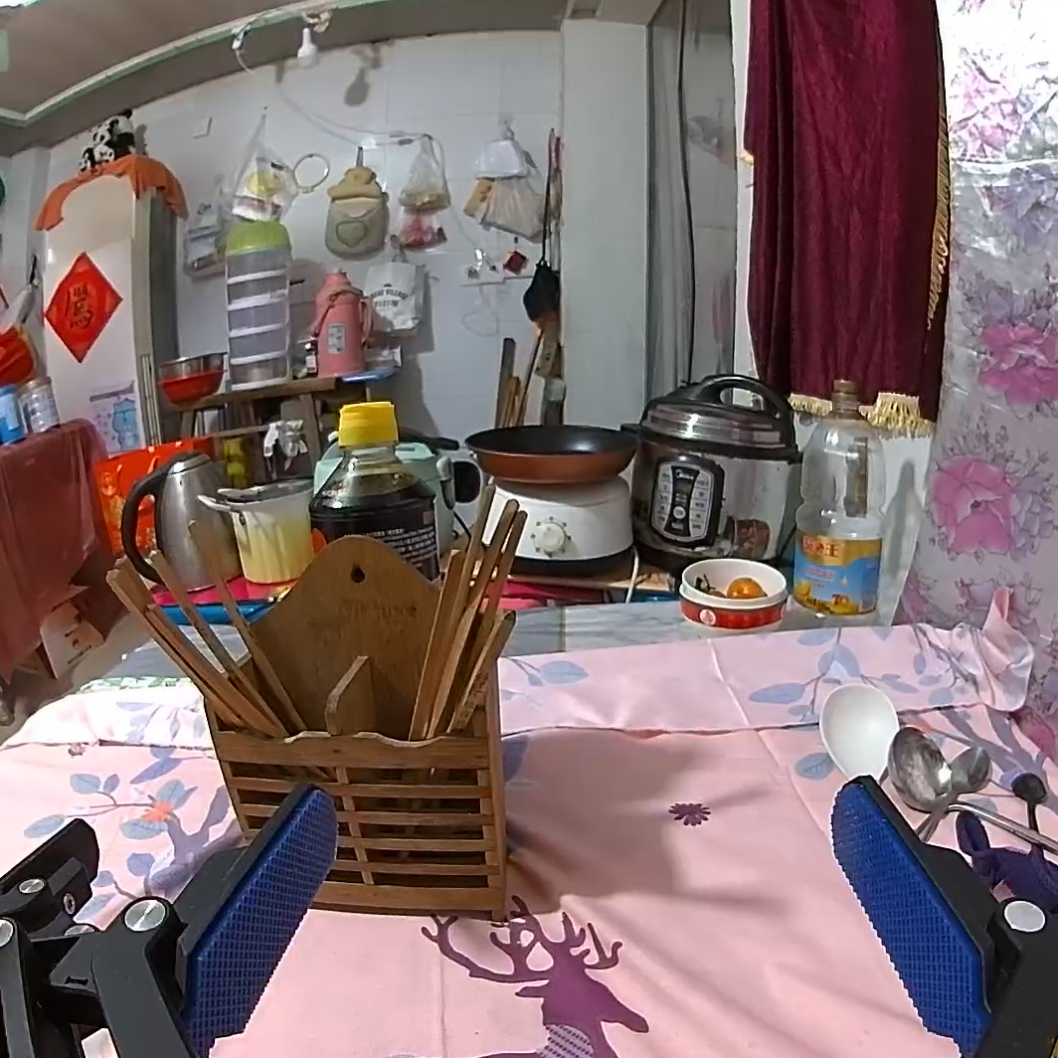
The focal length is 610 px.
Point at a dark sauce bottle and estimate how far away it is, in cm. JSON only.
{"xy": [371, 495], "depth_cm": 31.1}
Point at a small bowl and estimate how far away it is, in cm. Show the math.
Location: (702, 608)
Endpoints: (680, 595), (788, 595)
Span in the image = 788 - 680 = 108 px
True span ≈ 11.6 cm
Depth = focal length · true span / span in the image = 610 · 11.6 / 108 = 65.5 cm
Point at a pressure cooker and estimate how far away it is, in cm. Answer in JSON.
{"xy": [713, 468], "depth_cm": 82.2}
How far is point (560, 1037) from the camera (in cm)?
22.7
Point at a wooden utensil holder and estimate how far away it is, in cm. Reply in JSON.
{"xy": [421, 813], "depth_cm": 28.1}
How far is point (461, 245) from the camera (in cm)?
199.5
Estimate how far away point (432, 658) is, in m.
0.304
